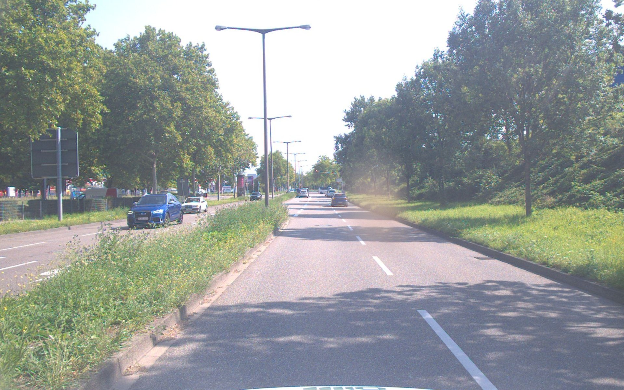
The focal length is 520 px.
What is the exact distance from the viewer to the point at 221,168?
78004 millimetres

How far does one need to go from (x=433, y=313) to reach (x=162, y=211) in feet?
67.0

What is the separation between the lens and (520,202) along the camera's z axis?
1122 inches

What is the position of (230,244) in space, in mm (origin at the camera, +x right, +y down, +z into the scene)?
(-1881, 1096, 11405)

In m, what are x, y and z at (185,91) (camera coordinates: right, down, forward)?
(-10.96, -7.99, 43.78)

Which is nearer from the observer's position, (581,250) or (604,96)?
(581,250)

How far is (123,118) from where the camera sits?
48.0m

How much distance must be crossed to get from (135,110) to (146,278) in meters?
39.4

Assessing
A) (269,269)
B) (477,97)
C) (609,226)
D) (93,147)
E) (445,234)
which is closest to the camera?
(269,269)

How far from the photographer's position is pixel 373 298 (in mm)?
7650

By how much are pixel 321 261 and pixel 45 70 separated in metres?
15.4

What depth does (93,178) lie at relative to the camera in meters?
53.6

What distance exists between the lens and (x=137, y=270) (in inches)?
279

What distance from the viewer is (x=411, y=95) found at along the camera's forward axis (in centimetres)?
3451

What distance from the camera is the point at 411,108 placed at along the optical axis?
37.2 m

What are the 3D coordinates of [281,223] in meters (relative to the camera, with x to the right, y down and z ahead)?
(-1.48, 1.25, 22.12)

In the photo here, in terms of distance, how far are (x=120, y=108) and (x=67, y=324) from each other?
43442 mm

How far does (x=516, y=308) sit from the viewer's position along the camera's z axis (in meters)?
7.08

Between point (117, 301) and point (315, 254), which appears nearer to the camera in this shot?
point (117, 301)

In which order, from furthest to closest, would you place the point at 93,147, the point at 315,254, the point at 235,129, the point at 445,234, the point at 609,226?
the point at 235,129
the point at 93,147
the point at 445,234
the point at 609,226
the point at 315,254

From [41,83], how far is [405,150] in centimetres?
2231

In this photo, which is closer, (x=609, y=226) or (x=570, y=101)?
(x=609, y=226)

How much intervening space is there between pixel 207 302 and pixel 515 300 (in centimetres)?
440
